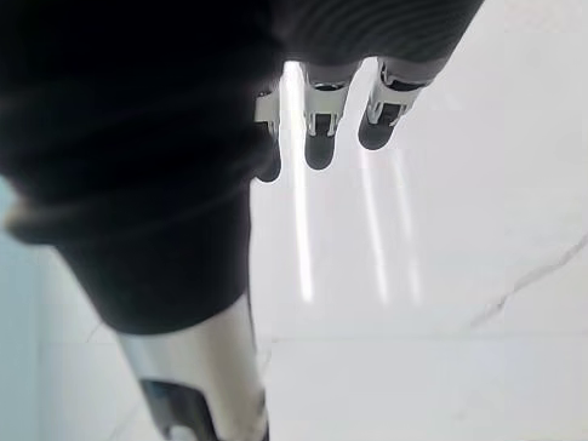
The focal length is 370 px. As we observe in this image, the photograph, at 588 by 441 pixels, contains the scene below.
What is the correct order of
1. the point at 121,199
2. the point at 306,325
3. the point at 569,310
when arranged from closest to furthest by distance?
the point at 121,199 < the point at 569,310 < the point at 306,325

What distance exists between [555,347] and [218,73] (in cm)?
63.4

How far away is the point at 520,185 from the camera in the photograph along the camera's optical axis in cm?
59.3

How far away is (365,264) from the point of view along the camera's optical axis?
2.253 ft

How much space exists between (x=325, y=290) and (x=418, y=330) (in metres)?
0.184

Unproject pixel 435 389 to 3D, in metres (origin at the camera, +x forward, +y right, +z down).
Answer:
(0.587, 0.228, 0.273)

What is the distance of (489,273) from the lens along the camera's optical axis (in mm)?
589

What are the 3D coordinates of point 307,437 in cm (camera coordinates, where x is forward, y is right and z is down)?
(68.0, 2.7, 42.4)

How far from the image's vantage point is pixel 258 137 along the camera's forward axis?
0.194 feet

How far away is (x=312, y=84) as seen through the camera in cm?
12.3

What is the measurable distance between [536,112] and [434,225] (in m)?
0.216

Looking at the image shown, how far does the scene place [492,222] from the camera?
60.1 cm

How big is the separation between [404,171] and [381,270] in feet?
0.597

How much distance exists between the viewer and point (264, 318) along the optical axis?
2.565 feet

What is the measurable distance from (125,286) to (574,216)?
64.9 centimetres

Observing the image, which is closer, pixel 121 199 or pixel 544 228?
pixel 121 199

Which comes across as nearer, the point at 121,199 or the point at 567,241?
the point at 121,199

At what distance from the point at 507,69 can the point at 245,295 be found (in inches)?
28.02

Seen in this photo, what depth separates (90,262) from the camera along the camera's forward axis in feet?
0.154

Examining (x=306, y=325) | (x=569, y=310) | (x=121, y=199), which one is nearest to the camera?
(x=121, y=199)

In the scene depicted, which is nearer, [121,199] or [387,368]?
[121,199]

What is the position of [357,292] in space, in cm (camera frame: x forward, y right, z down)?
(68.4, 11.7, 13.5)

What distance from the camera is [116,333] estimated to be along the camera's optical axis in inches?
2.21
